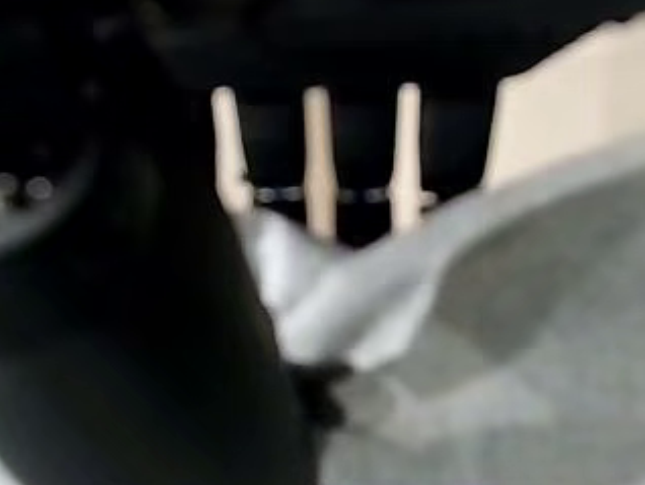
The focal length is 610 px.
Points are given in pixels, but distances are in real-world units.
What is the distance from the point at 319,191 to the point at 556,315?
0.056m

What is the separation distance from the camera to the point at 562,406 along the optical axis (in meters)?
0.111

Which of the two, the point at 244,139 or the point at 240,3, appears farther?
the point at 244,139

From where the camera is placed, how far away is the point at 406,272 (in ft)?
0.382

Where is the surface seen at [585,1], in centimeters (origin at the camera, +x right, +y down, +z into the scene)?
(2.6, -2.4, 5.9)

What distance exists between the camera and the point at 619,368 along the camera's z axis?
11.1 cm

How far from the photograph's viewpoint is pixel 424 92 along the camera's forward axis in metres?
0.108

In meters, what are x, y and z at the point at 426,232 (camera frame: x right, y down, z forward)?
(0.020, -0.002, 0.117)

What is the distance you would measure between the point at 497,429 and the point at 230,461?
60 millimetres

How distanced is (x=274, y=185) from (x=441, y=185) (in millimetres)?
35

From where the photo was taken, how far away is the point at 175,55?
64 millimetres

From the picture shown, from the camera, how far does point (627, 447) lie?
109 millimetres

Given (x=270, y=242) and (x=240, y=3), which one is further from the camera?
(x=270, y=242)

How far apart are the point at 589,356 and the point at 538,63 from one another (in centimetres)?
6.1

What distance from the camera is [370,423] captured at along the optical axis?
11.0 cm

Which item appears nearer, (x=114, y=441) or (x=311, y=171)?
(x=114, y=441)

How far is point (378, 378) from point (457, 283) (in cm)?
2.4

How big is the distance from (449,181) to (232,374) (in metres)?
0.077

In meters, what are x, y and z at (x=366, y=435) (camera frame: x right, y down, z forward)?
(0.008, 0.034, 0.110)

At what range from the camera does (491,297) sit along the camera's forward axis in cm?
11.6

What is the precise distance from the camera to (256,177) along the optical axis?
4.96 inches
